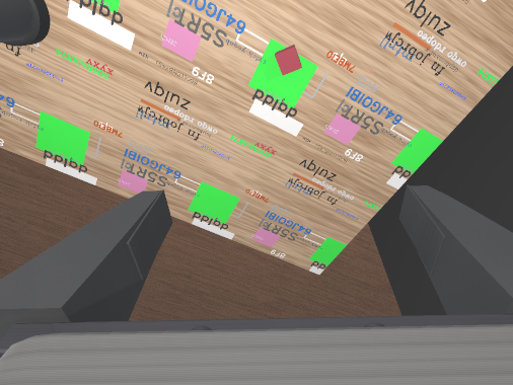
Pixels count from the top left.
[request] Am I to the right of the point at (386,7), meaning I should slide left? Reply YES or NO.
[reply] NO
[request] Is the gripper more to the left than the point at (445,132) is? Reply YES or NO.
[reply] YES
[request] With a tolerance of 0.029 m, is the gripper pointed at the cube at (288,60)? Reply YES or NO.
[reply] YES
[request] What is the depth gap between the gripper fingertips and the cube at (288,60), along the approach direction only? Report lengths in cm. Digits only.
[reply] 28.4
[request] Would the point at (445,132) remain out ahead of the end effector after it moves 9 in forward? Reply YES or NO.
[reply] YES
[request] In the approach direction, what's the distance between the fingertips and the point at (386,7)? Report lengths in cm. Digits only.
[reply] 30.9
